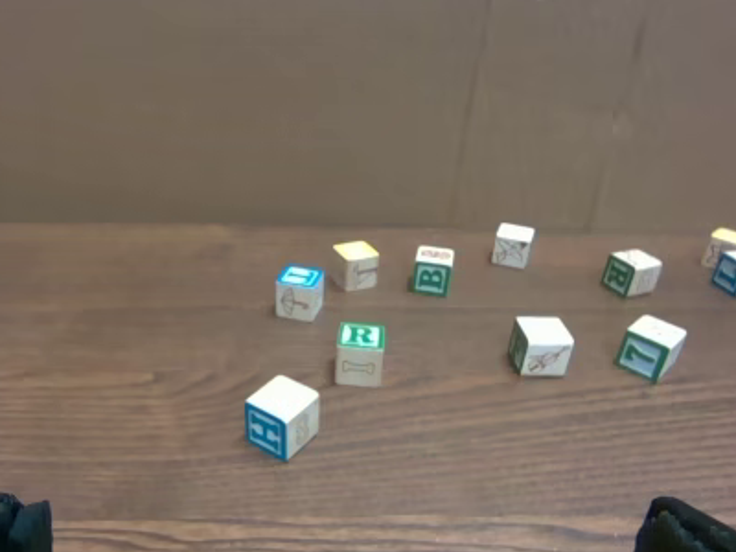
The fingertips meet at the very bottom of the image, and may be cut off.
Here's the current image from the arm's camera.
Of the half-hidden cube at (652, 346) and the pale wooden cube at (284, 403), the one closer to the gripper's fingertips is the pale wooden cube.
